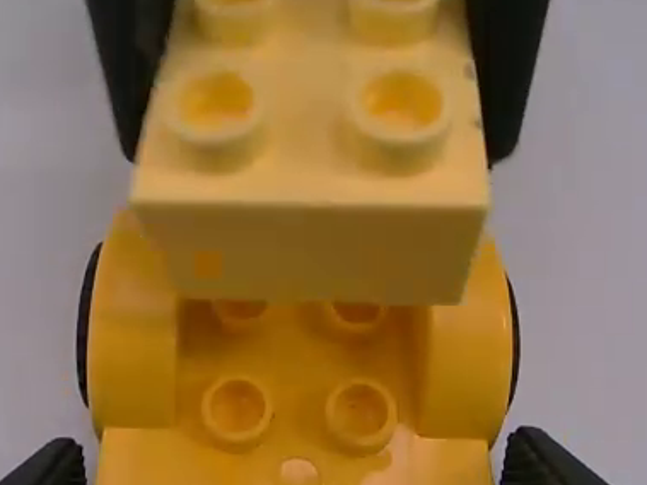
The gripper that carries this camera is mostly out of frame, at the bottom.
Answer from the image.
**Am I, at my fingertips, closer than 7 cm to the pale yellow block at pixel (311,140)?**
yes

